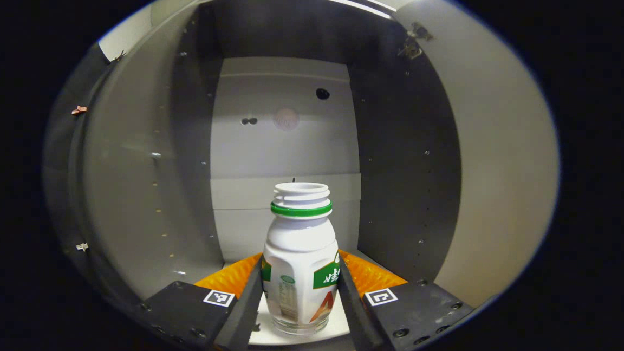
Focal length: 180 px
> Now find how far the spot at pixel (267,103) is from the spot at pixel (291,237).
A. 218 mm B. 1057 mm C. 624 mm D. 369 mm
D.
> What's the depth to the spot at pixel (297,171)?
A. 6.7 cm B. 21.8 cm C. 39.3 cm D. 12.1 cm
C.
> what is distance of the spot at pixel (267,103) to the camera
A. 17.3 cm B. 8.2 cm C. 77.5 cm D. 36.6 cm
D.
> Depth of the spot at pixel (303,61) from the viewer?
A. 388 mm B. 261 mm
A.
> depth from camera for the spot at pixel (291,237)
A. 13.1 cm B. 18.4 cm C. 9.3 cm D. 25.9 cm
C.
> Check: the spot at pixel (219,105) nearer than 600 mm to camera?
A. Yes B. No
A.
